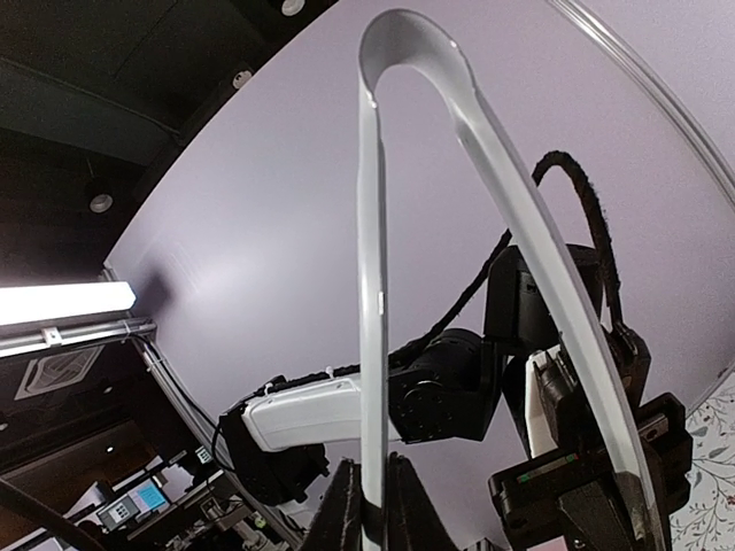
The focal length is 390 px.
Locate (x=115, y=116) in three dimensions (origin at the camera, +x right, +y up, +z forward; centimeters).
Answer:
(-158.3, 97.9, 196.0)

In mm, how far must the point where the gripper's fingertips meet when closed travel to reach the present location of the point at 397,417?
168

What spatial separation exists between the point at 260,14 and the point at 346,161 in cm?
256.0

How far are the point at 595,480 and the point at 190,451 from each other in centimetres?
87.2

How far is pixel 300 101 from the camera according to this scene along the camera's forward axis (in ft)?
2.076

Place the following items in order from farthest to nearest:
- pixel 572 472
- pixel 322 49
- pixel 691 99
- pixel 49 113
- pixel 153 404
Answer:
pixel 49 113
pixel 153 404
pixel 322 49
pixel 691 99
pixel 572 472

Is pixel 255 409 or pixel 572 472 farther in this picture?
pixel 255 409

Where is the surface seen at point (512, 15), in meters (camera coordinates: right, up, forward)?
(0.251, 0.450, 0.550)

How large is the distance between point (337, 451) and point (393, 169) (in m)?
0.483

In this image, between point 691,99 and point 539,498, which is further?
point 691,99

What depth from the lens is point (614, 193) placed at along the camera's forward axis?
0.526 meters

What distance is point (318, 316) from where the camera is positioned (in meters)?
0.635

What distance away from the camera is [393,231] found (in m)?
0.603

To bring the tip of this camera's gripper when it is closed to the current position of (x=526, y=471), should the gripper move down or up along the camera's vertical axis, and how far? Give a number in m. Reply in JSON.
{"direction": "down", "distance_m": 0.036}

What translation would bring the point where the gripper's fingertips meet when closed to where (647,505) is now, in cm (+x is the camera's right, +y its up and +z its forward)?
(10.3, -3.5, 0.9)

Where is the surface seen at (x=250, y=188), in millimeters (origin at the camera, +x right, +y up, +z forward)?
(-207, 148, 658)

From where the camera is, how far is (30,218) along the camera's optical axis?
6.324 feet

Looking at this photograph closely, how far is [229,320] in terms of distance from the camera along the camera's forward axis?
26.54 inches

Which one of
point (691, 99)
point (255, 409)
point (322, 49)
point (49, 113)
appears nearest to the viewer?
point (255, 409)

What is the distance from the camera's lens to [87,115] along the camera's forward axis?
1.787m

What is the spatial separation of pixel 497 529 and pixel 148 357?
29.46 inches

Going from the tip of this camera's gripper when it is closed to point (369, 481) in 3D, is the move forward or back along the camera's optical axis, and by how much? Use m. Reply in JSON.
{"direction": "back", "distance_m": 0.017}

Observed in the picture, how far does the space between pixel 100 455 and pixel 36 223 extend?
2963mm

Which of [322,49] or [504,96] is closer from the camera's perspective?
[504,96]

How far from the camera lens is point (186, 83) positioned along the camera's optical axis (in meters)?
2.394

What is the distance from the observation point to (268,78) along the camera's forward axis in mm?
646

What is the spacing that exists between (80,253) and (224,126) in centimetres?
273.3
